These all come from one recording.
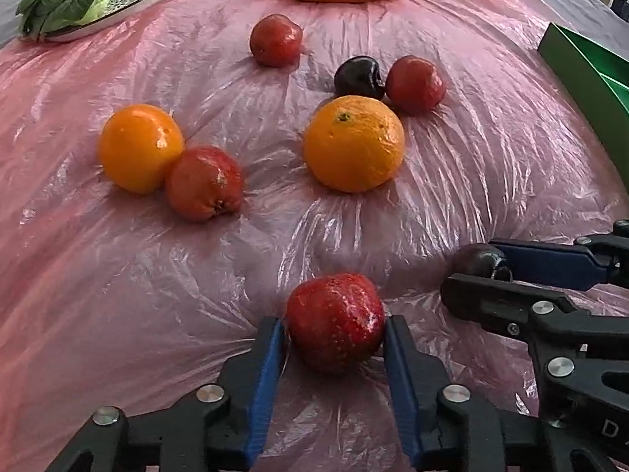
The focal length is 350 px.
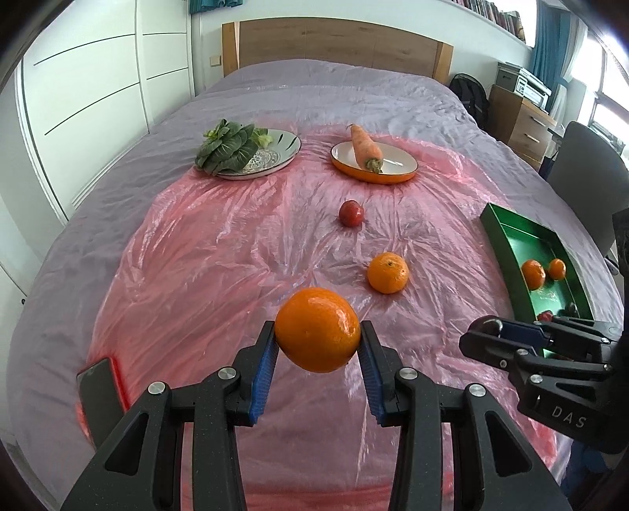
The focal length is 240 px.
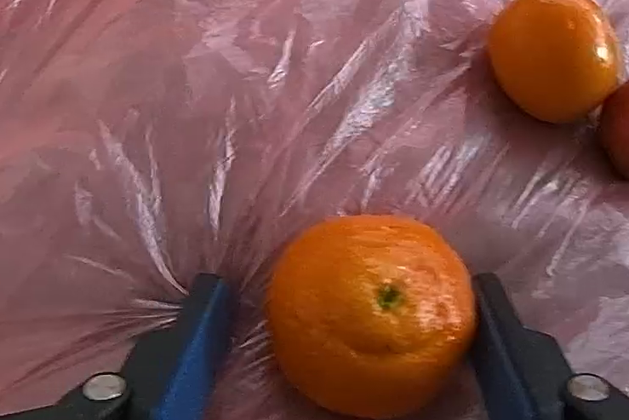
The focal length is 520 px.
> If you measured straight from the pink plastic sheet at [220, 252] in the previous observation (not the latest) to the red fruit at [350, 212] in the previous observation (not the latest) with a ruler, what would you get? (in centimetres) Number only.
16.5
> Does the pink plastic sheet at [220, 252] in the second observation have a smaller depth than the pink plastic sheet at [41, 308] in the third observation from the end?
No
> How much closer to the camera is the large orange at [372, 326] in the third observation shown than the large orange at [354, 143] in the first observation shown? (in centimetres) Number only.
5.1
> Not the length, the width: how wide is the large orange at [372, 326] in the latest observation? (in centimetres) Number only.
4.0
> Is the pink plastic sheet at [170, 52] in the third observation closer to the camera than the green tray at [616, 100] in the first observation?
Yes
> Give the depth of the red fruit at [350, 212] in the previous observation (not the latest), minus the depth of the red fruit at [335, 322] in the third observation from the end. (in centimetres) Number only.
19.4
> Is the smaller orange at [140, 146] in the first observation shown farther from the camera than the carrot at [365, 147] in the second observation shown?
No
